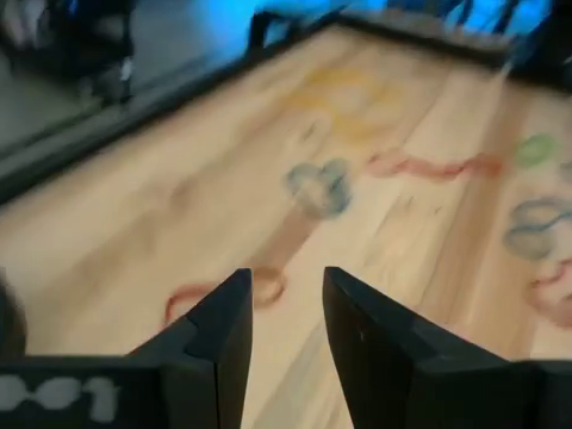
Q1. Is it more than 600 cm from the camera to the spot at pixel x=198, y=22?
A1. no

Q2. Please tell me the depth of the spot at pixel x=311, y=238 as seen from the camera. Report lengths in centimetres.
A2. 32.9 cm

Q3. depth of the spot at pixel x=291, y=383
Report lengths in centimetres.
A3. 23.7 cm

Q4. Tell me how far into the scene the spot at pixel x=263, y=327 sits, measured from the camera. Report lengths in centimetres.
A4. 26.3 cm

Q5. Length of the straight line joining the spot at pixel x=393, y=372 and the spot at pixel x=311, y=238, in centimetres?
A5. 26.2 cm

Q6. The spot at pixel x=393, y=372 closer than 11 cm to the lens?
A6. yes

